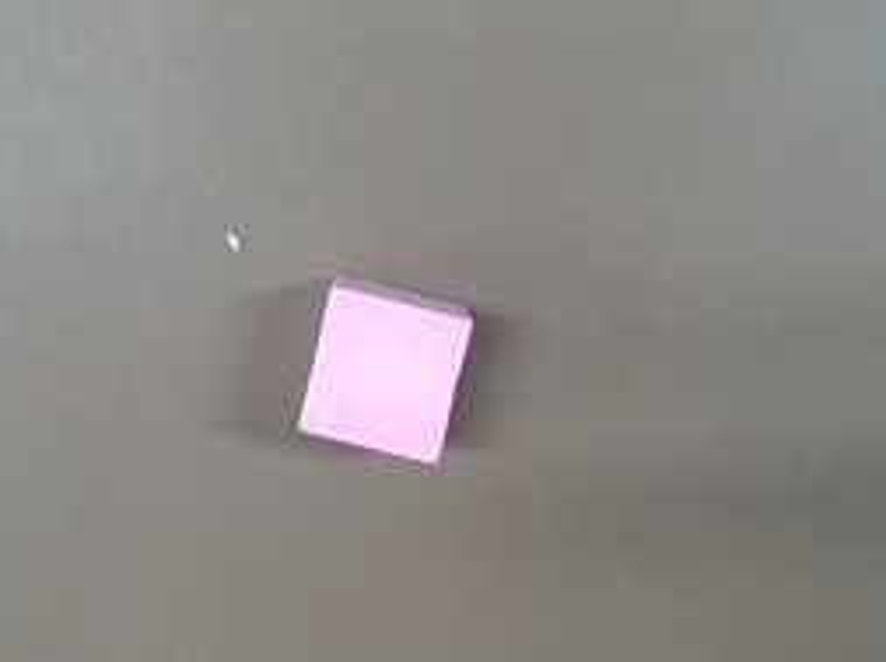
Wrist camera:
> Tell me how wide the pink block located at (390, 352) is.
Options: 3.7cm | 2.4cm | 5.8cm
5.8cm
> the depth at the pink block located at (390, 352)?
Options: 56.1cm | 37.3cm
56.1cm
